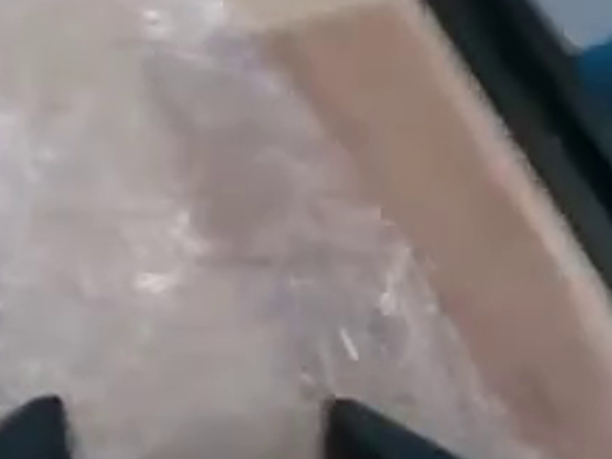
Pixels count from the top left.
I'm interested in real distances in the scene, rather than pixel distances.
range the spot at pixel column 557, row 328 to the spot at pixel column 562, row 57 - 4.6 centimeters
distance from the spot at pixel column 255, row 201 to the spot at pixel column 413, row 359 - 2.9 centimeters
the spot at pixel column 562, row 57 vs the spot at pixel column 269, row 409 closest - the spot at pixel column 269, row 409
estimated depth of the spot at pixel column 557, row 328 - 12.8 centimeters
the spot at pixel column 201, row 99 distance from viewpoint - 12.9 centimeters
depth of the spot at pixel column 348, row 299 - 12.0 centimeters
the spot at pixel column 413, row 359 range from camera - 11.9 centimeters
